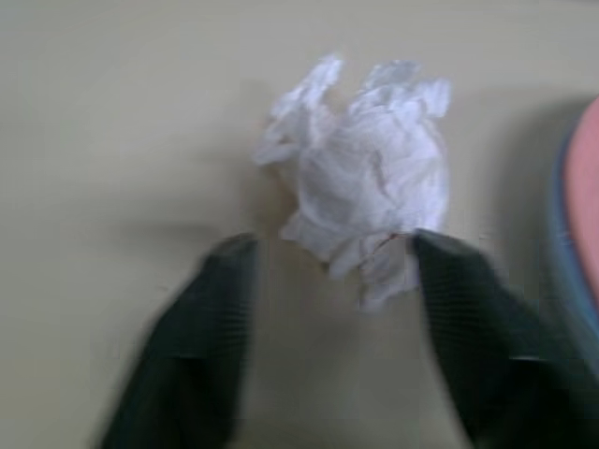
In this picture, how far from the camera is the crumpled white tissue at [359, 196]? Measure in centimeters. 10.1 cm
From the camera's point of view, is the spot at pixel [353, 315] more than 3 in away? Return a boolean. True
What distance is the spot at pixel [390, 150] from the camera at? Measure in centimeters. 10.3 cm
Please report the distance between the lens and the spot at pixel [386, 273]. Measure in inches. 4.3 in
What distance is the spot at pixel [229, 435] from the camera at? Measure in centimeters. 6.9 cm
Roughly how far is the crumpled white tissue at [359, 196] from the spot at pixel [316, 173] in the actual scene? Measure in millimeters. 14 mm
